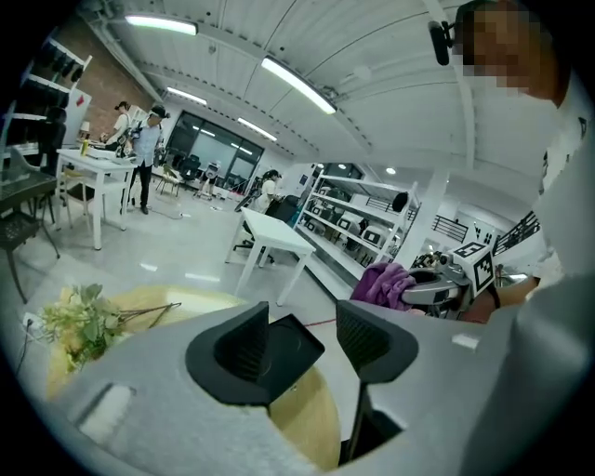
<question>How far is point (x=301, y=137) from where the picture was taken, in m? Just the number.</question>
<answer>3.82</answer>
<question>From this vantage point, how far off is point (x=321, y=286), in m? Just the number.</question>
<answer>2.36</answer>
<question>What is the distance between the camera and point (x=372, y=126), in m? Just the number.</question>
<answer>2.03</answer>
